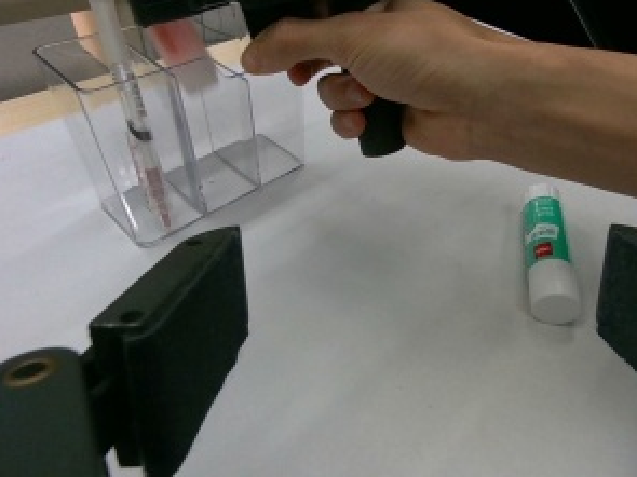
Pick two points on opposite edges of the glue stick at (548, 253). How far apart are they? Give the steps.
True size ≈ 2.4 cm
Edges: (524, 256), (567, 252)
Apparent size = √((567 − 524)² + (256 − 252)²) = 43 px
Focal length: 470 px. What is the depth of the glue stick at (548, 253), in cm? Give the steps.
Distance from the camera = focal length × true size / apparent size = 470 × 2.4 / 43 = 26.2 cm
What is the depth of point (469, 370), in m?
0.233
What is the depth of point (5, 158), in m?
0.327
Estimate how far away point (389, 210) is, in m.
0.318
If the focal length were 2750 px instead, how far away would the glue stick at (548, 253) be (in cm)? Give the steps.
Distance from the camera = focal length × true size / apparent size = 2750 × 2.4 / 43 = 153.5 cm
